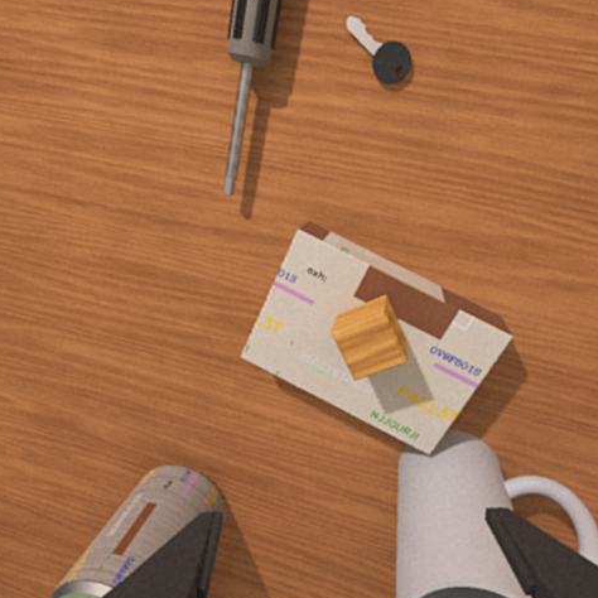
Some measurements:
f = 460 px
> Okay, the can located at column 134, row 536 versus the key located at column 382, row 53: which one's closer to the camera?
That's the key.
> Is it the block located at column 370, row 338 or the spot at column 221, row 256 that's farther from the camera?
Farther: the spot at column 221, row 256
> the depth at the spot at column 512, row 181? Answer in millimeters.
The camera is 248 millimeters from the spot at column 512, row 181.
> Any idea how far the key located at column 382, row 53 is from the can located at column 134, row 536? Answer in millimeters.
Straight line: 320 millimeters.
